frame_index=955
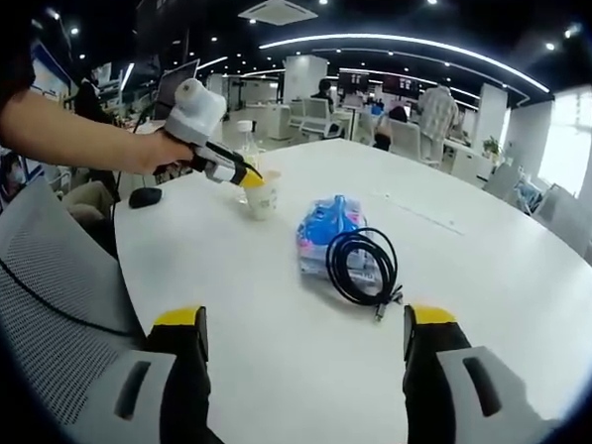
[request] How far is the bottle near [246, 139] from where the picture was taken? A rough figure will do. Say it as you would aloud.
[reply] Thirty-nine centimetres
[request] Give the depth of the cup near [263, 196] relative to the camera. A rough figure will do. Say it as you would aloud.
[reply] Thirty-nine centimetres
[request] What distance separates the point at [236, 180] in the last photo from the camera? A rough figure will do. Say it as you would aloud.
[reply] Thirty centimetres
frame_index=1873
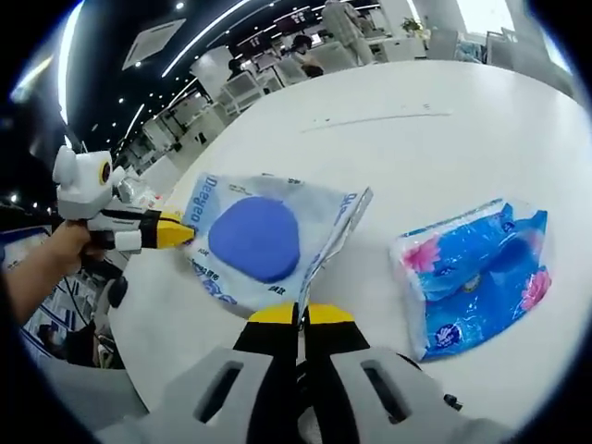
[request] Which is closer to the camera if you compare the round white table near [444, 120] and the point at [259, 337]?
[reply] The point at [259, 337]
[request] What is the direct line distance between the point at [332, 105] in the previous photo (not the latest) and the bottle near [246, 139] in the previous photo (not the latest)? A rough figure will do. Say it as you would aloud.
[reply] Two hundred sixty-nine centimetres
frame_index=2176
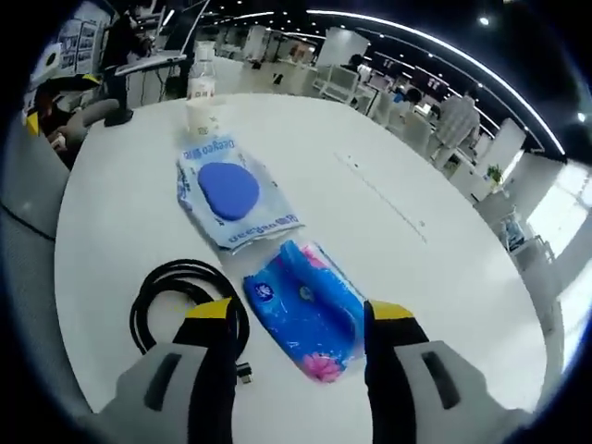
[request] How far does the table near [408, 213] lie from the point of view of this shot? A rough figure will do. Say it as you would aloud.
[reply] Thirty-seven centimetres
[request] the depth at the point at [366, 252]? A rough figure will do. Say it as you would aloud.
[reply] Twenty-six centimetres
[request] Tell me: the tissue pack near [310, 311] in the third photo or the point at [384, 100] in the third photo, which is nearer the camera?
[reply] The tissue pack near [310, 311] in the third photo
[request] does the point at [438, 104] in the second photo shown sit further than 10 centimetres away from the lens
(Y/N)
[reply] Y
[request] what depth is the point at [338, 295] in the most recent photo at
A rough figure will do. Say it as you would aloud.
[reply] Sixteen centimetres
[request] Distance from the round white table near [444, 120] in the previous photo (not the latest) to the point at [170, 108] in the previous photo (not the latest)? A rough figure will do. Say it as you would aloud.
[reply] Six hundred twenty-six centimetres
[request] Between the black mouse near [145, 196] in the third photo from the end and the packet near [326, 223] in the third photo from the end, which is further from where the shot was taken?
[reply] The black mouse
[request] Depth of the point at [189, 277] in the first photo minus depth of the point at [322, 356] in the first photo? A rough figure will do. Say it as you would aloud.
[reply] Eight centimetres
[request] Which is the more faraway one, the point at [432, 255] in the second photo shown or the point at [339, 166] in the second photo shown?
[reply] The point at [339, 166] in the second photo shown
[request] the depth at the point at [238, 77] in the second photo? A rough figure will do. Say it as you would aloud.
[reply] Two hundred two centimetres
